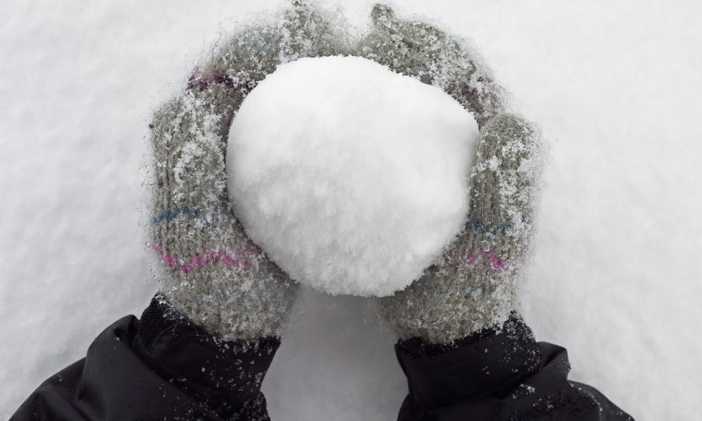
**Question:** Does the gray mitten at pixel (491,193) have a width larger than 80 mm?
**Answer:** yes

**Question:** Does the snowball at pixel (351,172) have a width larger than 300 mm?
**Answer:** no

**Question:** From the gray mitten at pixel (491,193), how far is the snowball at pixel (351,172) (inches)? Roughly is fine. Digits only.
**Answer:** 4

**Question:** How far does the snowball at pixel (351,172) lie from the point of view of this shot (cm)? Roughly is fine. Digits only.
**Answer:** 49

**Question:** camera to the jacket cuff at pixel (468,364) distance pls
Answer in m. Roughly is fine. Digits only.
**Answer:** 0.55

